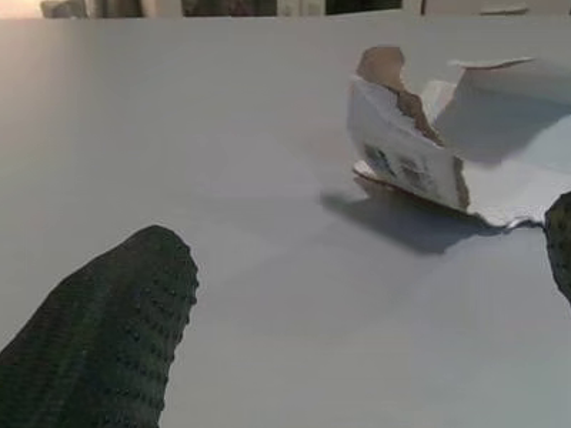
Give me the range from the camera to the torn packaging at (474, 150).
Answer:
The distance from the camera to the torn packaging at (474, 150) is 33.7 centimetres.
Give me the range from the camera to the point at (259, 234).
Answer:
The distance from the camera to the point at (259, 234) is 28.0 centimetres.
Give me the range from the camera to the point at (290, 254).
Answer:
The distance from the camera to the point at (290, 254) is 26.6 centimetres.
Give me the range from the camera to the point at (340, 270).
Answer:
The distance from the camera to the point at (340, 270) is 25.6 centimetres.
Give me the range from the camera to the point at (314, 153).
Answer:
The distance from the camera to the point at (314, 153) is 35.0 centimetres.
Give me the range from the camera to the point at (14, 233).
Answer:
The distance from the camera to the point at (14, 233) is 28.3 centimetres.
